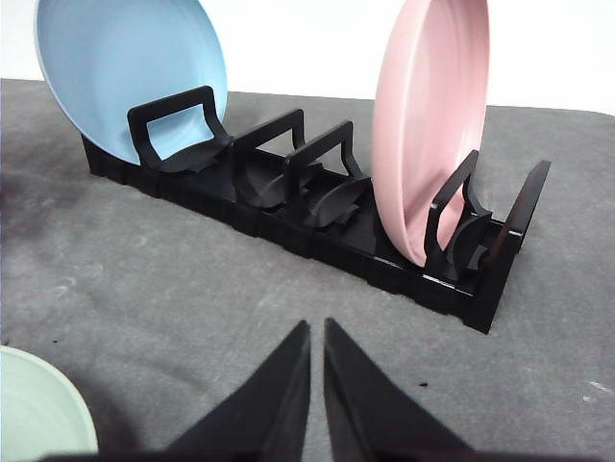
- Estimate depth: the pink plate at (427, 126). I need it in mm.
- 333mm
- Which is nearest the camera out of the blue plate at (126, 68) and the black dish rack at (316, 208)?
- the black dish rack
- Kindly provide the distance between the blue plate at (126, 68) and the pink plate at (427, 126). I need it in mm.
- 294mm
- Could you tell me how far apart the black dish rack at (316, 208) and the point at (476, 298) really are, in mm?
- 141mm
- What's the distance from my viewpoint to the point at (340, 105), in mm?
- 661mm
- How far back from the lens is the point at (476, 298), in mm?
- 280mm
